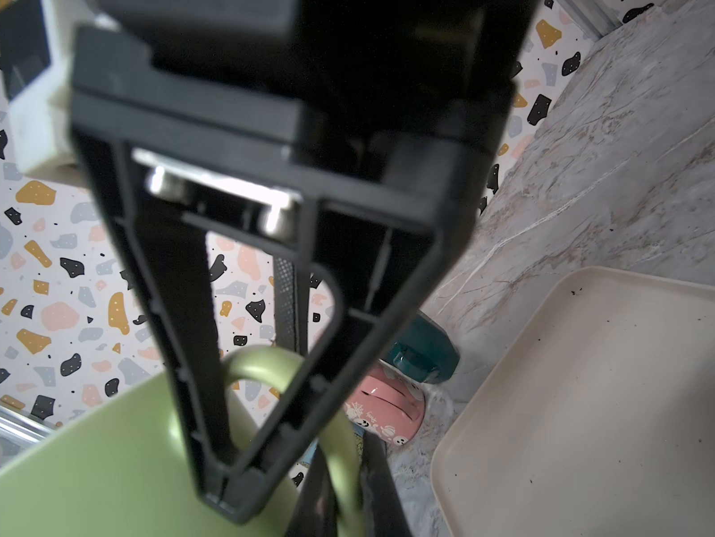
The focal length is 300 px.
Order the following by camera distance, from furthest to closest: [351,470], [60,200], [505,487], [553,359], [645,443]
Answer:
[60,200] → [553,359] → [505,487] → [645,443] → [351,470]

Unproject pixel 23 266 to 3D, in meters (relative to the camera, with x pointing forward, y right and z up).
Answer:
(0.535, -0.606, 0.005)

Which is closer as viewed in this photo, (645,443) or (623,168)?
(645,443)

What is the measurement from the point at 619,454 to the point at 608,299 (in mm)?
126

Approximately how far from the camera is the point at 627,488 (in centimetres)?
19.3

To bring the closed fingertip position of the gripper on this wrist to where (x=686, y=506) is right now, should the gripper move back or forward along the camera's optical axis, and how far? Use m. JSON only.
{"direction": "forward", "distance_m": 0.077}

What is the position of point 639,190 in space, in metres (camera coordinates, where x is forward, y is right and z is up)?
(0.320, 0.292, 0.075)

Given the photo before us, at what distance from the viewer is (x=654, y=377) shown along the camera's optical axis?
21.5 centimetres

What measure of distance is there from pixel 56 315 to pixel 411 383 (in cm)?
65.6

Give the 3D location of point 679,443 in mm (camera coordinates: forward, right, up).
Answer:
(186, 201, -102)

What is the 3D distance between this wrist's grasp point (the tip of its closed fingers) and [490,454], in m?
0.263

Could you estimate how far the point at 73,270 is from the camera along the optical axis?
548mm

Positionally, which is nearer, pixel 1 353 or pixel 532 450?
pixel 532 450

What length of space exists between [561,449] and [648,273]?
160mm

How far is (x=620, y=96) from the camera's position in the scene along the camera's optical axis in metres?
0.432

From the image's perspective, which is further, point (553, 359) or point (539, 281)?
point (539, 281)

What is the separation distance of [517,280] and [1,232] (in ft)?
2.804

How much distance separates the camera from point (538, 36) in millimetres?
609

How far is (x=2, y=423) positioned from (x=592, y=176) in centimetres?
103.6

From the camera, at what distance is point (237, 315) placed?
1.971 ft

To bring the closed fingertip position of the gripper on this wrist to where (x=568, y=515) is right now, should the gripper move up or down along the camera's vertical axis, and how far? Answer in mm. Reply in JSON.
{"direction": "down", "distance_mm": 111}

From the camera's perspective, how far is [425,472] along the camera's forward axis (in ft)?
1.157

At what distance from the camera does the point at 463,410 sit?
14.00 inches

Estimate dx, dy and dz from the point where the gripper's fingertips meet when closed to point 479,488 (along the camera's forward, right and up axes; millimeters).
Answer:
(186, 117, -140)

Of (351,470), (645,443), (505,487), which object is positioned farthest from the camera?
(505,487)

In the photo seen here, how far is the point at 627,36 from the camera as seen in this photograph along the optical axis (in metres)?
0.504

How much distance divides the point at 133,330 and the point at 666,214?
0.793m
